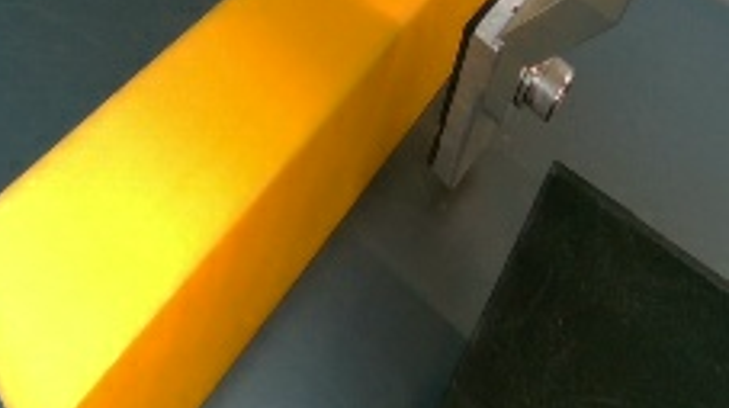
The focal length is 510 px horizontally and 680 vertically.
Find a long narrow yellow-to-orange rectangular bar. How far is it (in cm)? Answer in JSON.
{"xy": [120, 277], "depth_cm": 8.5}
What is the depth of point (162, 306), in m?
0.082
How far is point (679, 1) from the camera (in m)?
0.175
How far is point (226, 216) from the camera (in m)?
0.091
